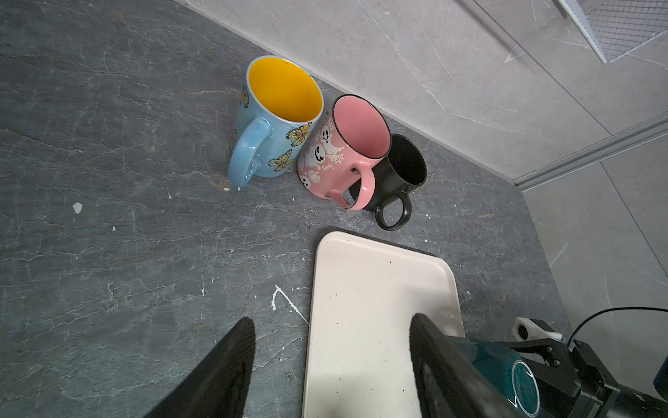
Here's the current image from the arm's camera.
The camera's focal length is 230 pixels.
### Quick check: width of the teal mug seen at 272,87?
82 millimetres

### Along the viewing direction, how far away is the pink mug seen at 346,147?
259 millimetres

### Which is nearer to the camera, would you say: the teal mug seen at 272,87 or the black mug seen at 407,161?
the teal mug

